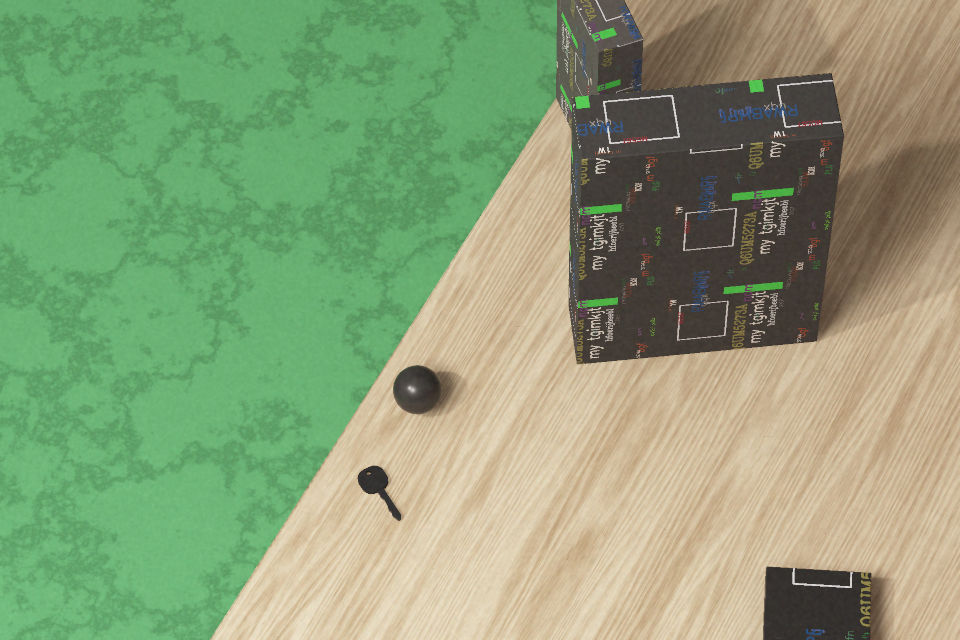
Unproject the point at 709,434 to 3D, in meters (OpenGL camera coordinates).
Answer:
(0.185, -0.092, -2.839)

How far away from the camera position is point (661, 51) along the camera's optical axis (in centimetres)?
304.4

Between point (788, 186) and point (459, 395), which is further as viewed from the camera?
point (459, 395)

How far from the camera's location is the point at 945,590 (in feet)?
9.060

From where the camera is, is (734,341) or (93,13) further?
(93,13)

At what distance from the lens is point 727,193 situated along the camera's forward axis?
2.686 m

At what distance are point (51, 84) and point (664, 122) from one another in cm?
137.4

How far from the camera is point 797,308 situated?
9.310 ft

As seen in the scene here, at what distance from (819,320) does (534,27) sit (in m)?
1.119

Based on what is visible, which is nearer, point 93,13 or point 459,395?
point 459,395

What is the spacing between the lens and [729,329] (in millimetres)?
2854

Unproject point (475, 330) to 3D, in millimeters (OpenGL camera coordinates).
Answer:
(-4, -9, -2894)

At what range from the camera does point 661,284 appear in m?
2.785

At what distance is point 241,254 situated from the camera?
374.9 centimetres

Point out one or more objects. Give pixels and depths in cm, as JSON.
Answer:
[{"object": "key", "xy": [377, 486], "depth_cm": 281.3}, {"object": "box", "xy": [701, 216], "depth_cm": 270.9}]

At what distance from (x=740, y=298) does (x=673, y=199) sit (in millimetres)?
162

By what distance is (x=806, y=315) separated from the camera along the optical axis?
284.8 cm

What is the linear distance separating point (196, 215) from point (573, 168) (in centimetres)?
112.8
